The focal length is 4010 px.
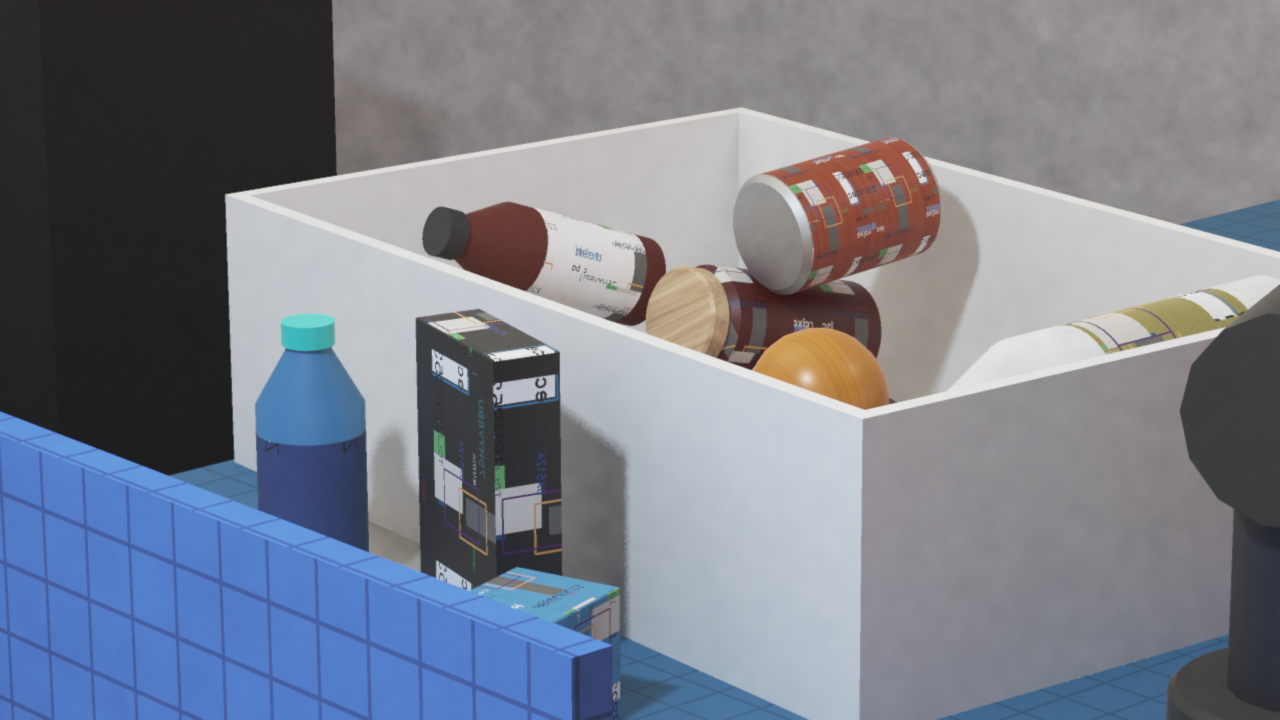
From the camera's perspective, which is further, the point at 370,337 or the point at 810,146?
the point at 810,146

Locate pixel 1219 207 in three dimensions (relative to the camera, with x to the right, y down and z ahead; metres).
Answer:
(0.776, -0.204, 5.368)

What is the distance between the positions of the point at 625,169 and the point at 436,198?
0.148m

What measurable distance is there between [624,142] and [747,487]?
58.2 centimetres

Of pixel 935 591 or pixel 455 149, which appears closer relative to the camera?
pixel 935 591

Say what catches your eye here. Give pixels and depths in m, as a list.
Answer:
- can (837, 215): 2.378 m
- box (487, 449): 2.069 m

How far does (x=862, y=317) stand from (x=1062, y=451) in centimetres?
41.4

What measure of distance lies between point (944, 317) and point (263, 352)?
429 millimetres

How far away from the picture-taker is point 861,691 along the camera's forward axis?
6.606 feet

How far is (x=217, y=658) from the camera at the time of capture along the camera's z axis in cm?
164.4

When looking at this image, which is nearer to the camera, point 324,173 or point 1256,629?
point 1256,629

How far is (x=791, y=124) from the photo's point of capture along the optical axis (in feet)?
8.580

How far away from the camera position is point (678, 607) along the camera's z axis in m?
2.127

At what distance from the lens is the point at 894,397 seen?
2.572m

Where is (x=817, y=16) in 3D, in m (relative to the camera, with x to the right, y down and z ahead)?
(0.243, -0.470, 5.489)

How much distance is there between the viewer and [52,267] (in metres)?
4.331

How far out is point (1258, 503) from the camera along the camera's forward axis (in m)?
1.918

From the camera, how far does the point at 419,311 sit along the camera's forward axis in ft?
7.486
